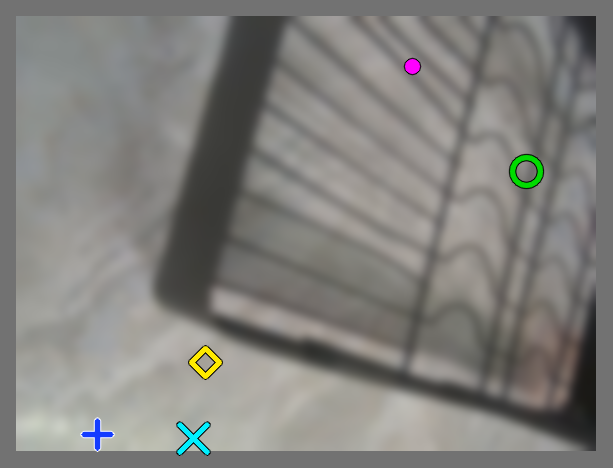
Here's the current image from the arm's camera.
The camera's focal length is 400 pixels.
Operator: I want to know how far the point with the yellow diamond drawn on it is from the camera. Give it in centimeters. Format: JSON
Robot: {"value_cm": 17.7}
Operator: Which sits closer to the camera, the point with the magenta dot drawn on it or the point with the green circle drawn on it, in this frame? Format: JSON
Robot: {"value": "point with the magenta dot drawn on it"}
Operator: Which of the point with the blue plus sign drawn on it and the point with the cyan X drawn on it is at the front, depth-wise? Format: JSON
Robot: {"value": "point with the blue plus sign drawn on it"}
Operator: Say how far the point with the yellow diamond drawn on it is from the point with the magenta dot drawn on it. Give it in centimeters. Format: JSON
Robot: {"value_cm": 20.1}
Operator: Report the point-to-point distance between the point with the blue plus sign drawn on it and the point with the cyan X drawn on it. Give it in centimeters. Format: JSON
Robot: {"value_cm": 4.3}
